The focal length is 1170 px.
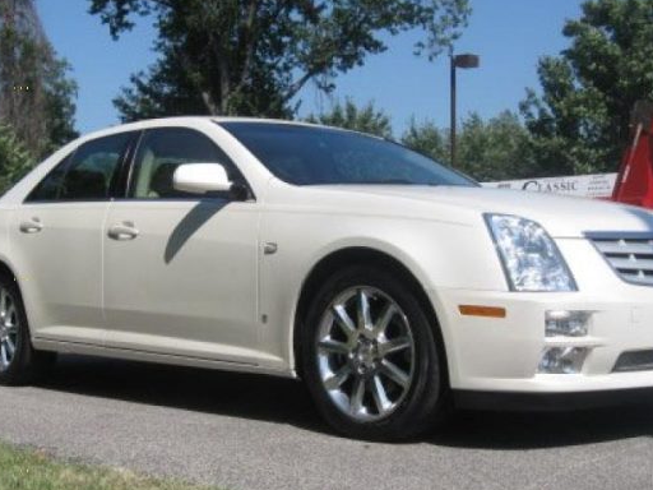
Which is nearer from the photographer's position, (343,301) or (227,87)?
(343,301)

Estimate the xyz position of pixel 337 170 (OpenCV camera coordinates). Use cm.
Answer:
(6, -41, 647)

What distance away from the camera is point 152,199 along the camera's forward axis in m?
6.72

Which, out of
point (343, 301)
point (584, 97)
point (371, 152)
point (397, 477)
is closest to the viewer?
point (397, 477)

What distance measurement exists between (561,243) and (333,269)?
1.13m

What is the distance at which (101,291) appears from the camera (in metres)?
6.86

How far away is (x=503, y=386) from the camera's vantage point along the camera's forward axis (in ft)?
17.0

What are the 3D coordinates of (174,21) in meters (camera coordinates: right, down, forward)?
(-4.83, -7.10, 36.73)

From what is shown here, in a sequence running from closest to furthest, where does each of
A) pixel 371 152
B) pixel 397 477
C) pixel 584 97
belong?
pixel 397 477, pixel 371 152, pixel 584 97

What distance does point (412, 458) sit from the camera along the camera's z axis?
518 centimetres

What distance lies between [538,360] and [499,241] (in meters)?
0.55

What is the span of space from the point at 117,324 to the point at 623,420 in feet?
9.36

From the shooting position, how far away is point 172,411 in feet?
21.5

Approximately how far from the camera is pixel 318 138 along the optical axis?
685 centimetres

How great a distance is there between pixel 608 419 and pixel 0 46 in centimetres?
3908

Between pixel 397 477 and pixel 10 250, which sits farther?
pixel 10 250

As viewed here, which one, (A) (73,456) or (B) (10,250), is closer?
(A) (73,456)

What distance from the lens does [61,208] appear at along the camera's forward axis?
287 inches

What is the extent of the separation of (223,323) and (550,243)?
1835 millimetres

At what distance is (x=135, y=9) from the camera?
37.5 meters

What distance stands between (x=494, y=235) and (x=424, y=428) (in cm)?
94

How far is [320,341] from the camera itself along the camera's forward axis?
18.8ft

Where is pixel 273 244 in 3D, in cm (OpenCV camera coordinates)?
(-27, 0, 595)
